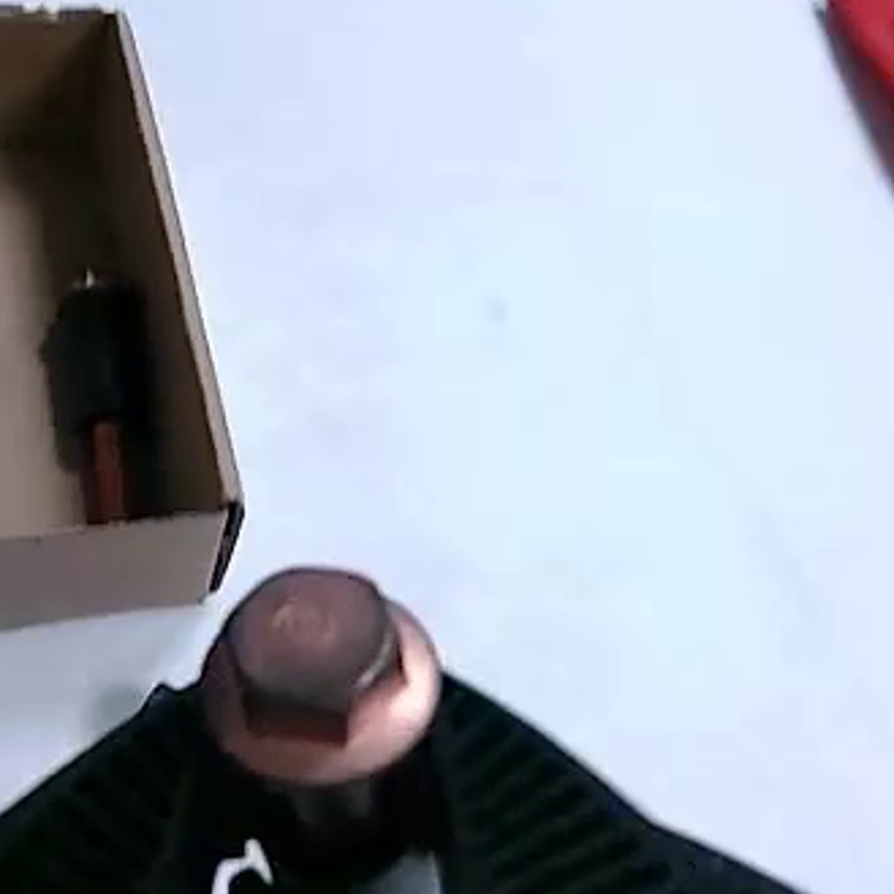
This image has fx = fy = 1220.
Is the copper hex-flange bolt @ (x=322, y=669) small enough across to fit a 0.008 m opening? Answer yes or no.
no
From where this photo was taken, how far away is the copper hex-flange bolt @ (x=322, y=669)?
10.9 cm
